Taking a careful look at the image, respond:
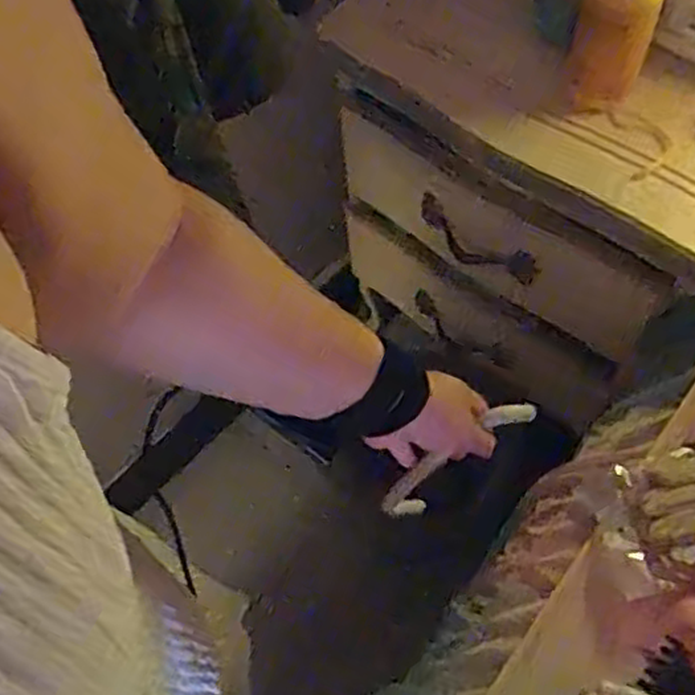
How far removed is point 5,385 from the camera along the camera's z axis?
170 millimetres

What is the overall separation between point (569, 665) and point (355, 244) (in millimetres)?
614

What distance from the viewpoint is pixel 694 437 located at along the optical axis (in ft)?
2.237

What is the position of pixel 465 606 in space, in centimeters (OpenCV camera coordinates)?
(10.1, 22.1, 66.6)

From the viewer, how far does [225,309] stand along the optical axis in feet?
1.286

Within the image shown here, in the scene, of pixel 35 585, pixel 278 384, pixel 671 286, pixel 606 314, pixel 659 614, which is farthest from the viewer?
pixel 606 314

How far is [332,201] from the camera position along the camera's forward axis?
3.443 feet

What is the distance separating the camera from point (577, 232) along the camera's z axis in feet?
2.592

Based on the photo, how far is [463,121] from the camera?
0.820 m

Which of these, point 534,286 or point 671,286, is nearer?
point 671,286

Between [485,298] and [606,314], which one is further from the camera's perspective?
[485,298]

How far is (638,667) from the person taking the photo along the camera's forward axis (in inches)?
23.65

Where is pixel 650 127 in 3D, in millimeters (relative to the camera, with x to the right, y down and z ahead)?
(298, -216, 763)

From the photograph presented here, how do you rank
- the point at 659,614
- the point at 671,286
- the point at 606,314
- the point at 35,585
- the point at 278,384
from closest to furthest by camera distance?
the point at 35,585 → the point at 278,384 → the point at 659,614 → the point at 671,286 → the point at 606,314

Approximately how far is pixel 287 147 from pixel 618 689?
74.5cm

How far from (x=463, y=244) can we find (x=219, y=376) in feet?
1.815

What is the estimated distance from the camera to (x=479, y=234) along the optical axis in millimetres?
891

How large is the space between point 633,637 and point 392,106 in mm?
594

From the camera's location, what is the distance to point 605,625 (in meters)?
0.620

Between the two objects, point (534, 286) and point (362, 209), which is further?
point (362, 209)

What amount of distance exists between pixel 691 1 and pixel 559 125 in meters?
0.183

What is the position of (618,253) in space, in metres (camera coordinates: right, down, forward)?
(0.269, -0.093, 0.771)

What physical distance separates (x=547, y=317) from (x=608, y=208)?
0.192m
